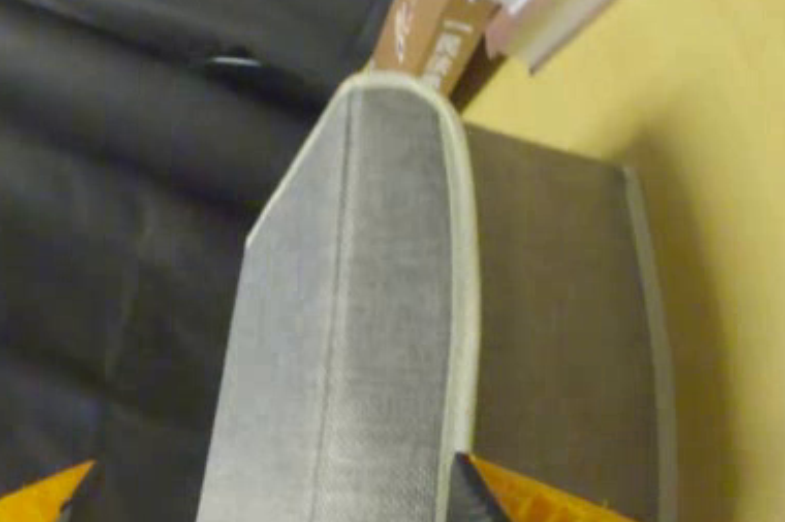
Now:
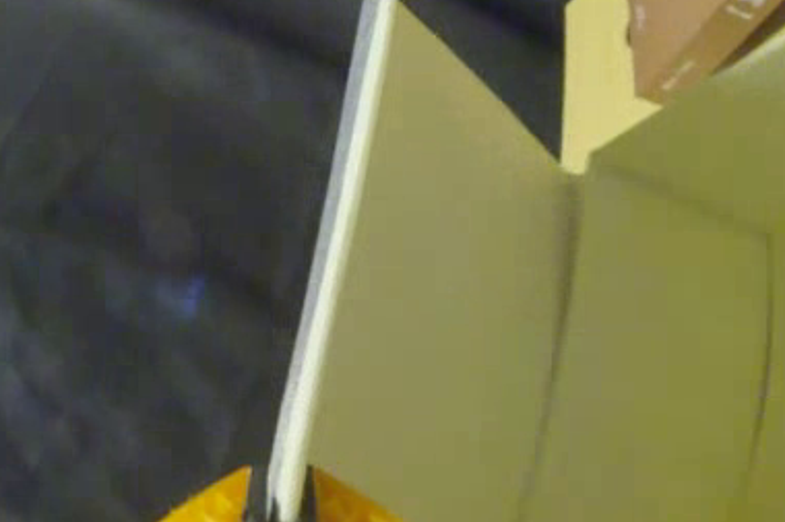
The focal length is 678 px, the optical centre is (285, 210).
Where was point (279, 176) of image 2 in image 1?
[101, 270]
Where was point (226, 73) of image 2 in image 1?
[50, 183]
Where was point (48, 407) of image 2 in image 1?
out of view
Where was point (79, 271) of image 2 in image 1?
out of view
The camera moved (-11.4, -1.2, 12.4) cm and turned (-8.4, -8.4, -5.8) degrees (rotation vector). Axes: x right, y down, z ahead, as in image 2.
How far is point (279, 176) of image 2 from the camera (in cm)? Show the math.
Match in image 1: (101, 270)
Lens distortion: too large to triangulate
Estimated depth ≈ 82.3 cm
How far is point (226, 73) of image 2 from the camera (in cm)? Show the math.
Match in image 1: (50, 183)
Lens distortion: too large to triangulate
Estimated depth ≈ 85.9 cm
